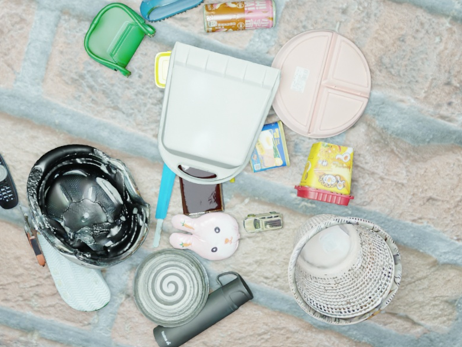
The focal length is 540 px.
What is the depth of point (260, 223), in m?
1.212
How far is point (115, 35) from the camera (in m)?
1.091
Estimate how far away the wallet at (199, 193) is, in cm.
121.9
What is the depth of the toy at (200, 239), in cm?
122.3
